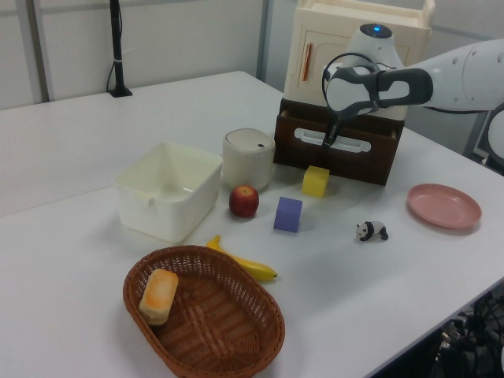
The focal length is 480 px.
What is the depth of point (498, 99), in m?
0.72
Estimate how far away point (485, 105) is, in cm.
74.8
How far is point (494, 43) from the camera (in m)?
0.72
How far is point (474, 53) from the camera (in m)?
0.74
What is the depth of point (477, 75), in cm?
72.5
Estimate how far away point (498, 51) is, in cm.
70.4
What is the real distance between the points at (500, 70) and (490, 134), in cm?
10.3
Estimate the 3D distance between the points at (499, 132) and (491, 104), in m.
0.12
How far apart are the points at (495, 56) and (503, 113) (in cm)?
11.4
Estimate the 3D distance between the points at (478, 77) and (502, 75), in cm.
3.9
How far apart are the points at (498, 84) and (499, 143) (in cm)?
11.2
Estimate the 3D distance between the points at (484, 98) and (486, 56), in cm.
6.2
